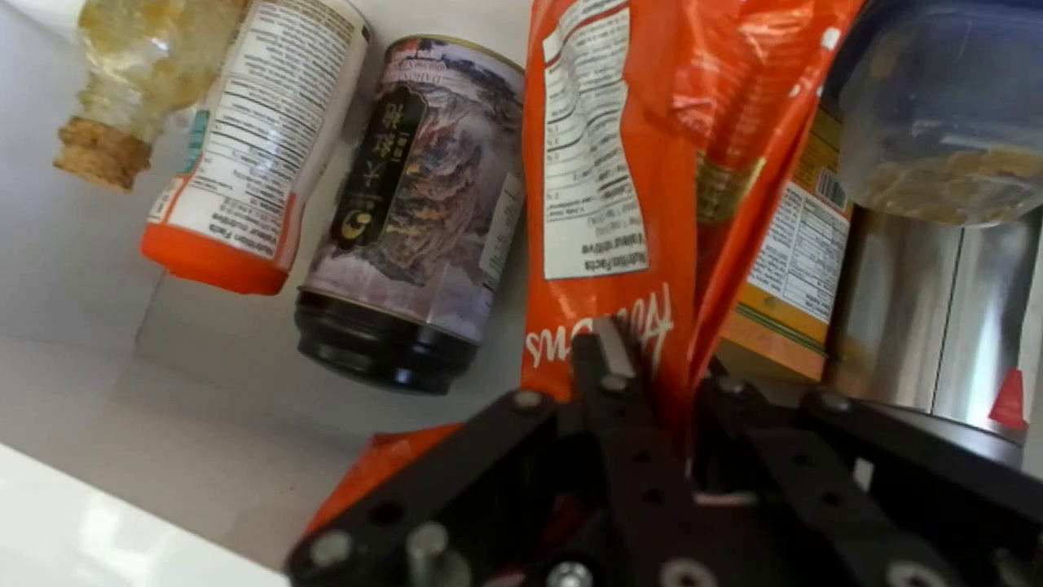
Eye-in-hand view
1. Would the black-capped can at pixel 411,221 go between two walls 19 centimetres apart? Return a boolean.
True
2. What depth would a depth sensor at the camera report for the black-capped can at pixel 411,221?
26.4 centimetres.
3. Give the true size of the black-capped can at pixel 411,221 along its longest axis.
16.4 centimetres.
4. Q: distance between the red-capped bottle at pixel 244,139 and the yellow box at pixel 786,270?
22.2 centimetres.
